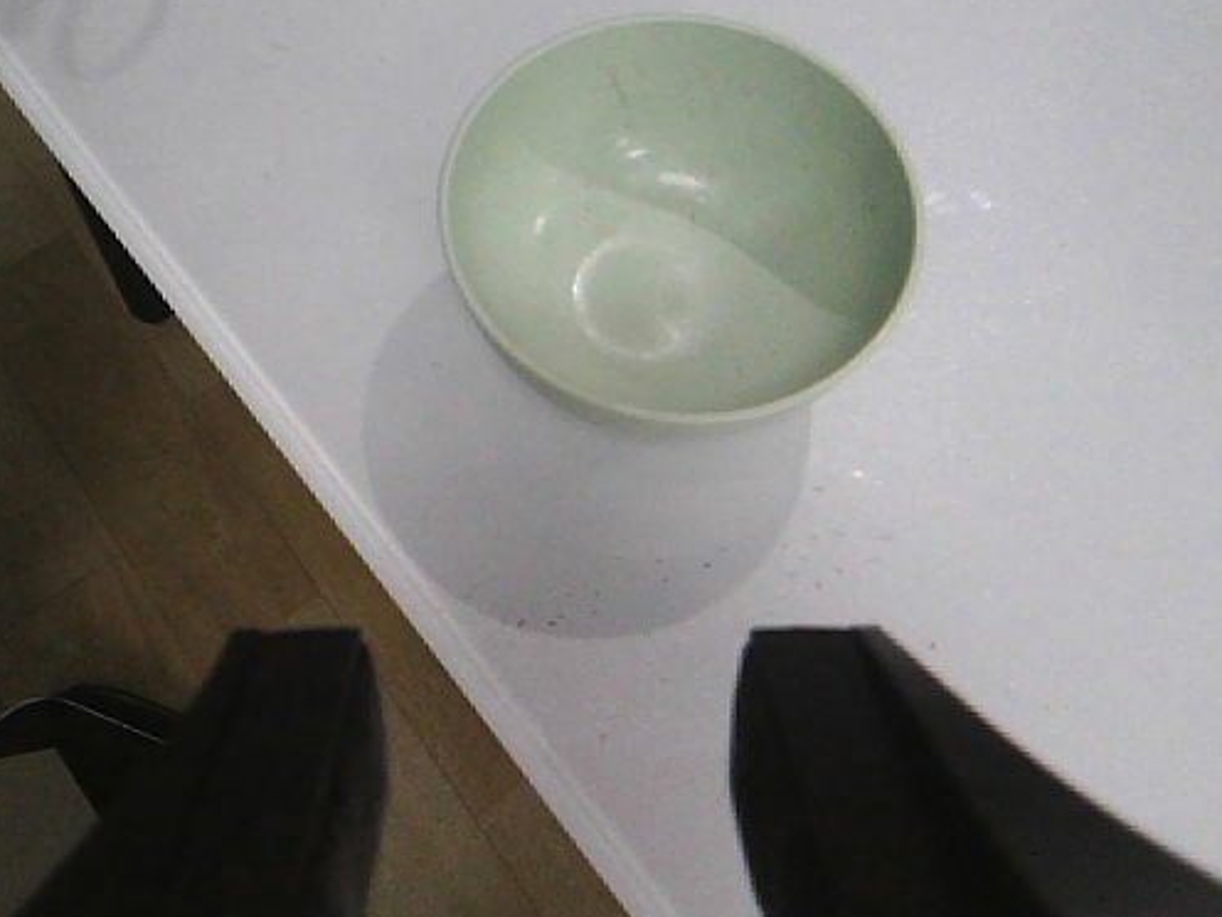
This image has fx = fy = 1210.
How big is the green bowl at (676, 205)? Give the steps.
True size ≈ 13.0 cm
Edges: (442, 220), (915, 220)
Size in the image = 915 - 442 = 473 px
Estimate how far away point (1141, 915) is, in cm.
7.1
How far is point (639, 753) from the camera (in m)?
0.333
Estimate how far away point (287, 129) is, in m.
0.416
